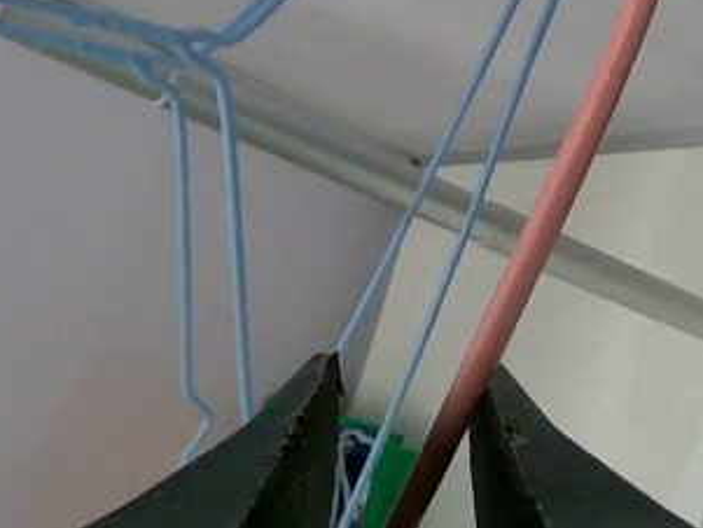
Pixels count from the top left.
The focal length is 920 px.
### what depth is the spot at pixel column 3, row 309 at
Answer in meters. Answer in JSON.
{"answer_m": 0.866}

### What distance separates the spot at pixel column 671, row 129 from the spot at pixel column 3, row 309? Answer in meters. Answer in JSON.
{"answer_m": 0.614}

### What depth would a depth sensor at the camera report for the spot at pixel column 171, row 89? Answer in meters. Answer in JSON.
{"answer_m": 0.359}

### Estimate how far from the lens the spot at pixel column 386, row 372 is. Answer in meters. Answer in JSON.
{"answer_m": 0.943}

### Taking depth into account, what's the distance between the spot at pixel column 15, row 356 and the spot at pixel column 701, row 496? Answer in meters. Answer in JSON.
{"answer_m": 0.616}

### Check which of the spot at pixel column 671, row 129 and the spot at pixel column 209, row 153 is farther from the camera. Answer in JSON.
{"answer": "spot at pixel column 209, row 153"}

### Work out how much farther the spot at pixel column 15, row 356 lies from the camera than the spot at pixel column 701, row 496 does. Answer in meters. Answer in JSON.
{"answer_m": 0.302}

